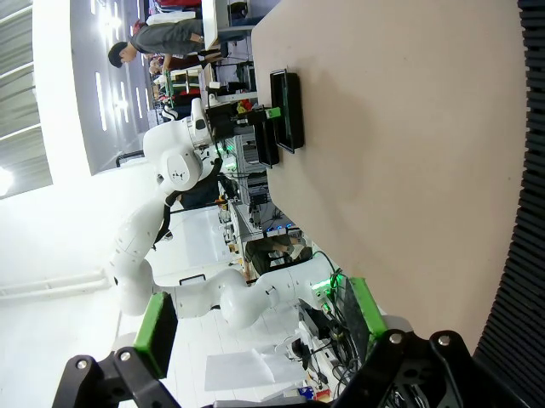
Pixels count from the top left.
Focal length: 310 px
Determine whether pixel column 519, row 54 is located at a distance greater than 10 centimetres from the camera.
yes

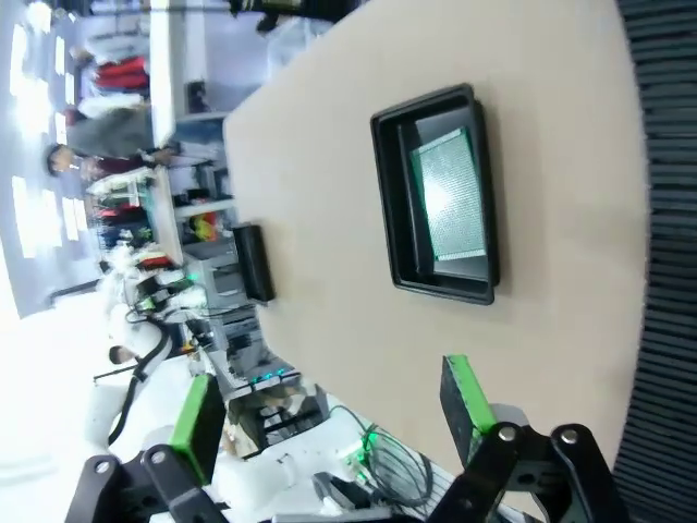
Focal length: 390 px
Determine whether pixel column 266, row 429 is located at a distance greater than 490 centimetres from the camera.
no

